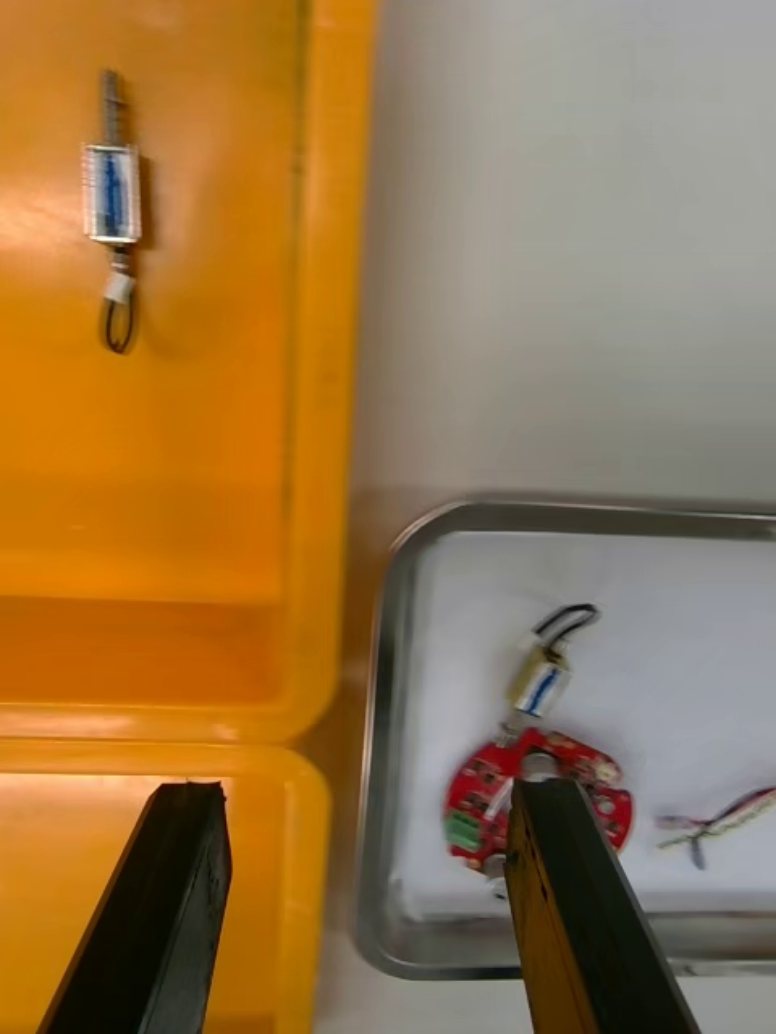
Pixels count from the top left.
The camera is 25 centimetres above the table.
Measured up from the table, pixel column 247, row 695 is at 6 centimetres.
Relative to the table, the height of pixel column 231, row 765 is 7 centimetres.
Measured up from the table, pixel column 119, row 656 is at 4 centimetres.
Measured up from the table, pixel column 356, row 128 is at 7 centimetres.
